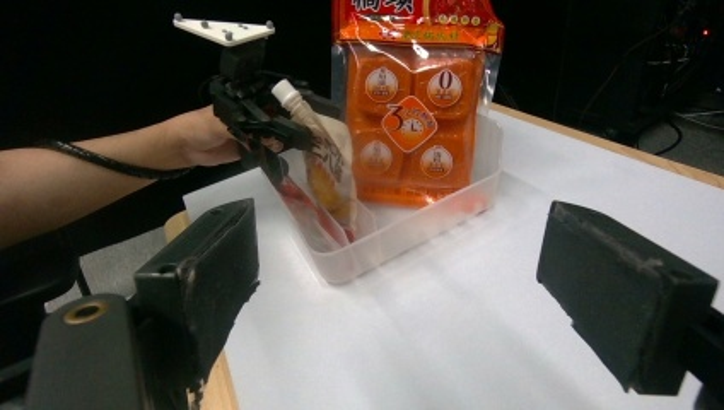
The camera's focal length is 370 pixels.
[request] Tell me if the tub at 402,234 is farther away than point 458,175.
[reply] no
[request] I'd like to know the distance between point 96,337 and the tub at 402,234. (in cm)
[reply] roughly 32.1 cm
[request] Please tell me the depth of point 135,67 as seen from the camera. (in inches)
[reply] Point 135,67 sits about 41.8 in away.
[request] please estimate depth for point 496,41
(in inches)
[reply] Roughly 15.2 in from the viewpoint.
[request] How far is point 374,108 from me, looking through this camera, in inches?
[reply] Somewhere near 16.2 in.
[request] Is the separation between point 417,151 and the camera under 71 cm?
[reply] yes
